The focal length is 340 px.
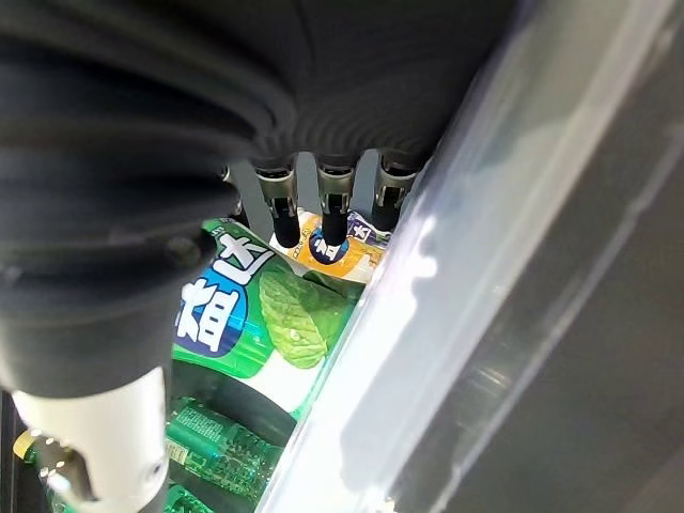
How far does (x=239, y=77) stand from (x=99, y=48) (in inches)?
0.71

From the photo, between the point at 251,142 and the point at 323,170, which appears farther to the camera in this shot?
the point at 323,170

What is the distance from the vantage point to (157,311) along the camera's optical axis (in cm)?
6.0

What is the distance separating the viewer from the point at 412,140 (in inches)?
3.35

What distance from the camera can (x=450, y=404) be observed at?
74mm

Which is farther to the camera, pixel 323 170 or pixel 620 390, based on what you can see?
pixel 323 170

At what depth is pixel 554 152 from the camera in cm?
6.0

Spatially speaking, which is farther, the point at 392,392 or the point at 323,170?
the point at 323,170

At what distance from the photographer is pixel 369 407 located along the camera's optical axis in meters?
0.086

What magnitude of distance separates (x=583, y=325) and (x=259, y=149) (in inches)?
3.00

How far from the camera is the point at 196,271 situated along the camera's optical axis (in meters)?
0.064

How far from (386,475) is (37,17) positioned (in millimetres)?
101

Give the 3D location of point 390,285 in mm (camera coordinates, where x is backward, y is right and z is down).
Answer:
(-90, 17, 3)

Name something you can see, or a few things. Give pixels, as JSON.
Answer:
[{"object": "green bottle", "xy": [246, 322]}]

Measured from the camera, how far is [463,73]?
0.065 meters

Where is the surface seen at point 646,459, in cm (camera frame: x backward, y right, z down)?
(-6.4, 6.2, 3.6)

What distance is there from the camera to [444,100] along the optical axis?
0.070 m

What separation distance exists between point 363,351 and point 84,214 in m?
0.072
